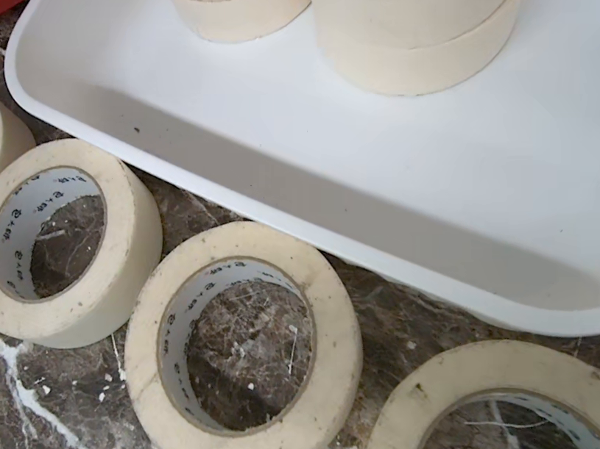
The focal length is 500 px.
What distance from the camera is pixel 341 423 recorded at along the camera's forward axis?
0.739 feet

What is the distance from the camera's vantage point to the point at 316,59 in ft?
1.063

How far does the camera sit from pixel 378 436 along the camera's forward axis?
20.9 centimetres

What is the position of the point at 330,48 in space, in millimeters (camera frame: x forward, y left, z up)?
(297, -16, 95)

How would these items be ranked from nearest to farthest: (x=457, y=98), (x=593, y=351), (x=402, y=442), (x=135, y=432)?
(x=402, y=442) < (x=593, y=351) < (x=135, y=432) < (x=457, y=98)

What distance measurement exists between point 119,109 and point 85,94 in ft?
0.079

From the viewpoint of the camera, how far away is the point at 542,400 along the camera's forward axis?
0.206 metres

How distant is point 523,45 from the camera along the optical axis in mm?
301

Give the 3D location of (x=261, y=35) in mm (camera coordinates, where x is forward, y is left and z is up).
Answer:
(338, 28, 118)

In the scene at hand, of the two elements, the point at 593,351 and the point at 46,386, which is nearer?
the point at 593,351

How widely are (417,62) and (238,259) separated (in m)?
0.135

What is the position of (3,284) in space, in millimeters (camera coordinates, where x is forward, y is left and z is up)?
(271, 174, -33)

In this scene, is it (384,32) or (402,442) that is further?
(384,32)

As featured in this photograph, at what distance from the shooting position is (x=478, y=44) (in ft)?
0.901

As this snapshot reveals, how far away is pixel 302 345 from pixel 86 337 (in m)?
0.124

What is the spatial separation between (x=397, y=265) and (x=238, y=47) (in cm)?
20.8

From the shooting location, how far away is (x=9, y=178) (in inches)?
11.60

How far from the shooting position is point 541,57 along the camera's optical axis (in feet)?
0.973

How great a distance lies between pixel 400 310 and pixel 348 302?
0.141 ft

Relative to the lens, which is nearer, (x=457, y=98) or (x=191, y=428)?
(x=191, y=428)

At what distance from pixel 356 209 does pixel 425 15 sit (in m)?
0.096

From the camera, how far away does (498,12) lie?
0.266 metres

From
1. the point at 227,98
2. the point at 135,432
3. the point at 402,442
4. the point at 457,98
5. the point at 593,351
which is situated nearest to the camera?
the point at 402,442
